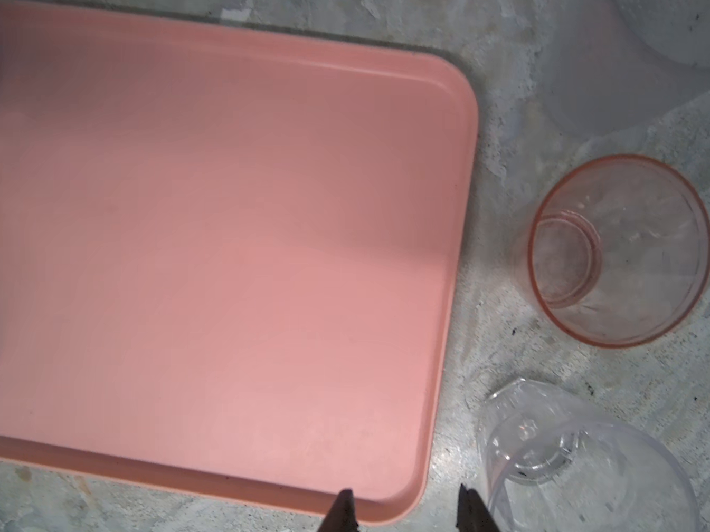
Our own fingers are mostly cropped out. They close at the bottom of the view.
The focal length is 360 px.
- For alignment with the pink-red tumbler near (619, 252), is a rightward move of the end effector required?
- Yes.
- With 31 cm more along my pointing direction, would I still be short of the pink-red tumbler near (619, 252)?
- No.
